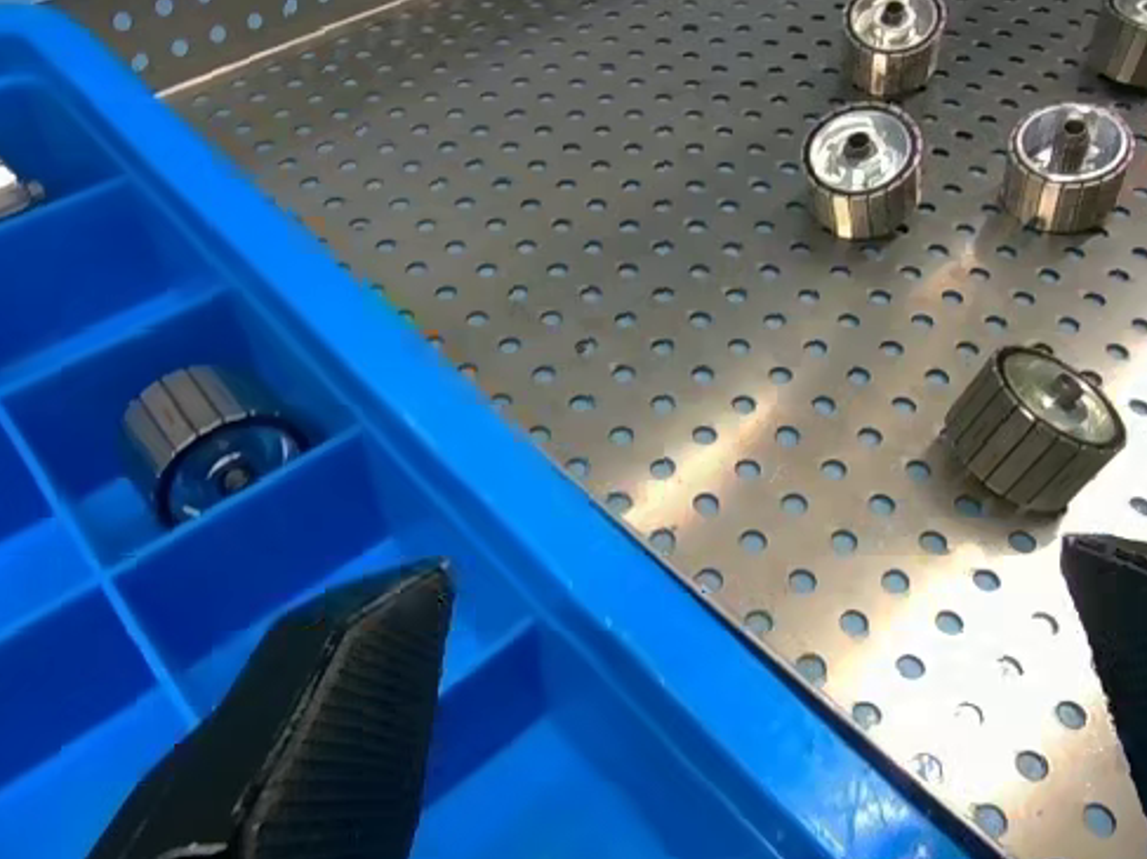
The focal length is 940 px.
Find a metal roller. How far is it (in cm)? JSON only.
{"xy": [1032, 429], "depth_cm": 22.3}
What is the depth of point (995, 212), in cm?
33.4
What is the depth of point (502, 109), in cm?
36.6
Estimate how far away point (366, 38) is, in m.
0.397
